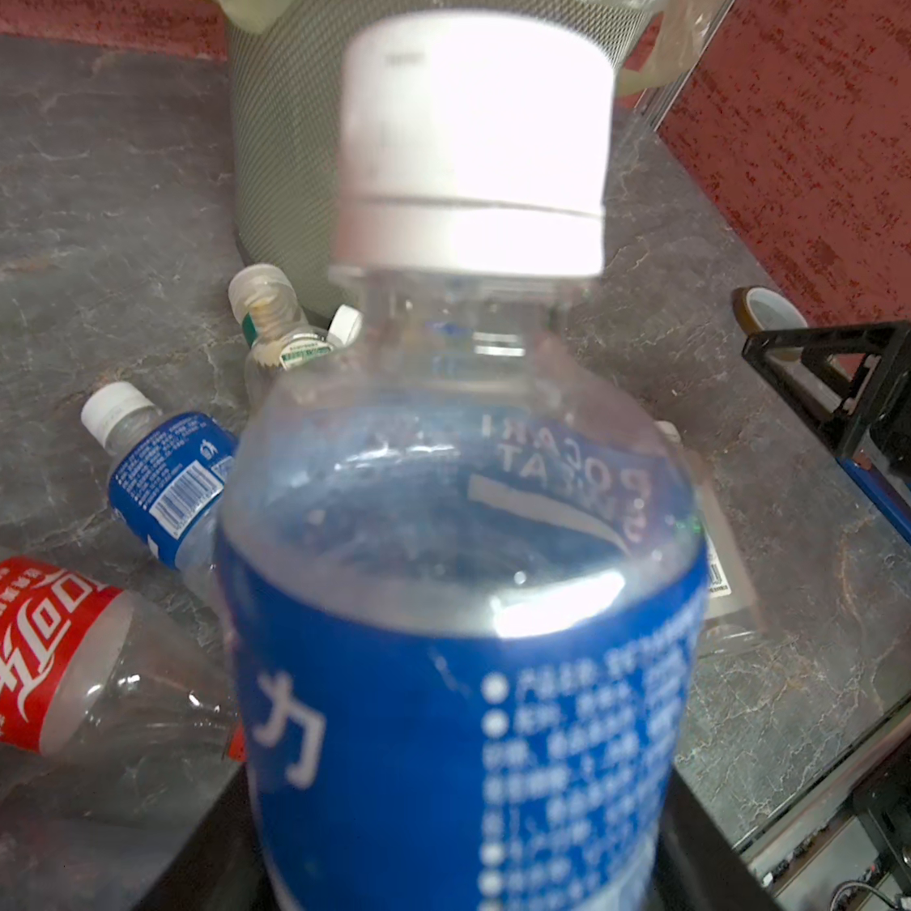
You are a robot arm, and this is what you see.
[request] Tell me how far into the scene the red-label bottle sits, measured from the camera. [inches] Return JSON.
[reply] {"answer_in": 7.9}
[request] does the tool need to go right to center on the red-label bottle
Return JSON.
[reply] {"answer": false}
